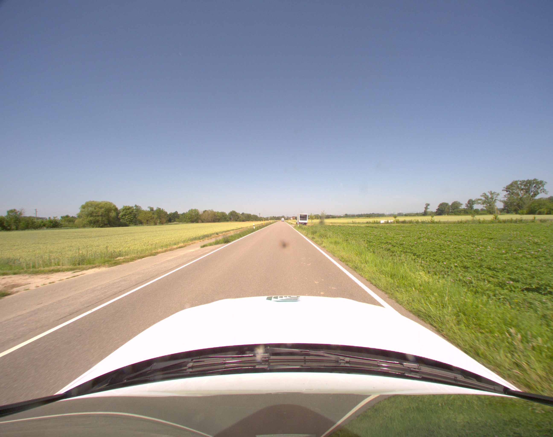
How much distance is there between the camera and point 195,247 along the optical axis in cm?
1503

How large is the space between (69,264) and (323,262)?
11.9m

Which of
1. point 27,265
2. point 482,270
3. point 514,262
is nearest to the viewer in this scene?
point 482,270

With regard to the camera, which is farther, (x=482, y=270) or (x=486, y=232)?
(x=486, y=232)

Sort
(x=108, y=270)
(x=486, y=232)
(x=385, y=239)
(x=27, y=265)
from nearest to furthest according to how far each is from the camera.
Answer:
1. (x=108, y=270)
2. (x=27, y=265)
3. (x=385, y=239)
4. (x=486, y=232)

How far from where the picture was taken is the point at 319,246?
11.2 meters

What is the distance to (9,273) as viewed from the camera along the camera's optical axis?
29.7 feet

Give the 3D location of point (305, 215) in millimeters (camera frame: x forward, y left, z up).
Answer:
(54573, -6559, 350)

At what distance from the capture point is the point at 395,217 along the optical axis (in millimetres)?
59267

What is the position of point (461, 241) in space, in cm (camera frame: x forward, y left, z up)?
(1281, -1123, -147)

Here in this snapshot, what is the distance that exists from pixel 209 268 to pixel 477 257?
31.5 feet

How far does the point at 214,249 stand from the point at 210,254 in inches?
61.7

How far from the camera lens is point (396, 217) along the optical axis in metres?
59.2

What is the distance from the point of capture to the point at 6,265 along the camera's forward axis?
9.63m

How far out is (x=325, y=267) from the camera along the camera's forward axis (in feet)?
21.0

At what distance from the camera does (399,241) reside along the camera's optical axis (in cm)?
1273

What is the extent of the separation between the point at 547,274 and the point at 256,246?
1036 cm

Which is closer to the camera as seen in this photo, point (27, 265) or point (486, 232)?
point (27, 265)

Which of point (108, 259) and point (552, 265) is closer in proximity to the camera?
point (552, 265)

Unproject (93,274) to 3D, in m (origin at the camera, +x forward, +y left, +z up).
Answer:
(7.93, 7.18, -2.18)

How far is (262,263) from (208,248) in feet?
22.3

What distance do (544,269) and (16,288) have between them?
1638 centimetres

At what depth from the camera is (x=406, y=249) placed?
10731 millimetres
